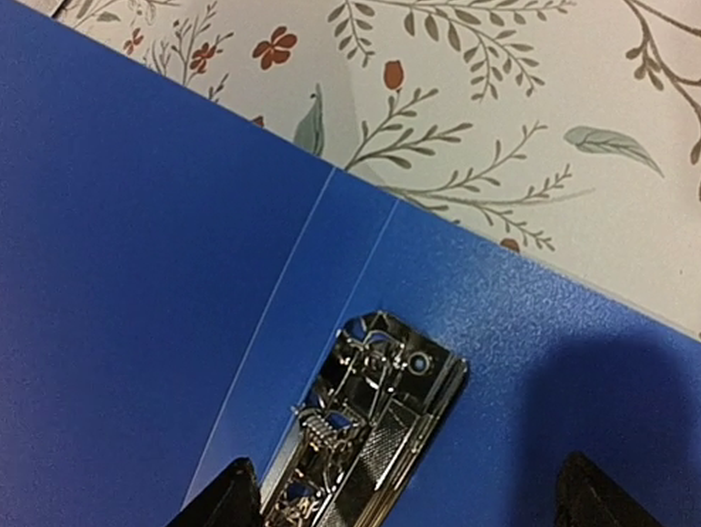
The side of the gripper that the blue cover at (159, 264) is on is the left.
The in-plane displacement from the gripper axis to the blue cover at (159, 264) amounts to 6cm to the left and 3cm up.
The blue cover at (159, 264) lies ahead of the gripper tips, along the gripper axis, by 4cm.
